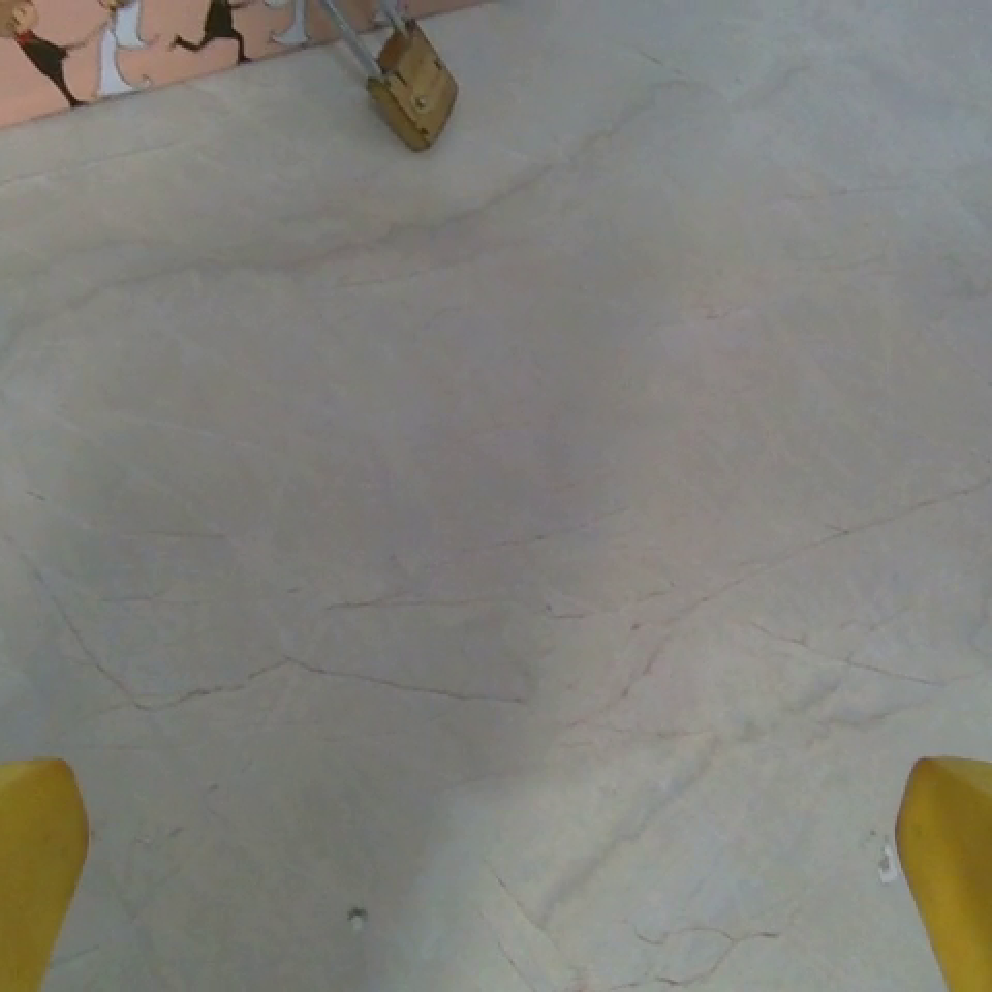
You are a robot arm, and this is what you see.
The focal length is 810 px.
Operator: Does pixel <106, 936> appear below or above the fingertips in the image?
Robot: below
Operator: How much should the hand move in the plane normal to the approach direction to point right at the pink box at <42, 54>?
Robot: 0.124 m left, 0.086 m up
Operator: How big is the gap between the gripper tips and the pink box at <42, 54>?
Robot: 0.241 m
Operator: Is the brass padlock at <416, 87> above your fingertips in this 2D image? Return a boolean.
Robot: true
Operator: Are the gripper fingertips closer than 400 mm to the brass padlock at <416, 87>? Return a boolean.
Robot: true
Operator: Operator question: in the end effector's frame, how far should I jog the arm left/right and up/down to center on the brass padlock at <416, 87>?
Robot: 0.021 m left, 0.077 m up
